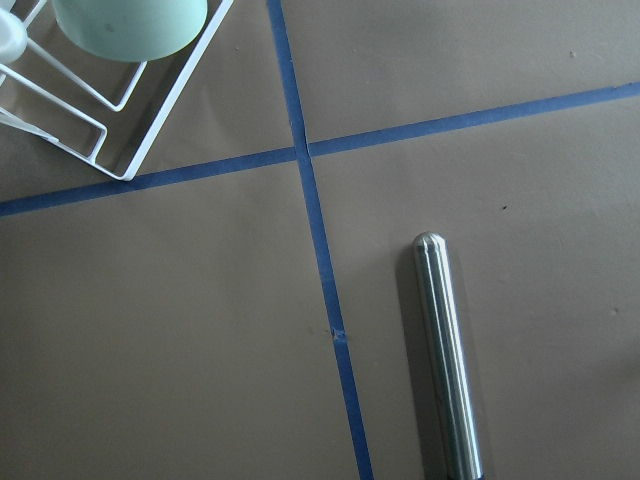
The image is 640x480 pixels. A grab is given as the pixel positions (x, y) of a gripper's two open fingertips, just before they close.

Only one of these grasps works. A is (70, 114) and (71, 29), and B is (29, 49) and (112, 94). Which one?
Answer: B

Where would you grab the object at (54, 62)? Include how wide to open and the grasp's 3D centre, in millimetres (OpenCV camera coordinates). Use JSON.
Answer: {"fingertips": [[18, 29], [121, 116]], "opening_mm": 78, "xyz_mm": [-148, -101, 275]}

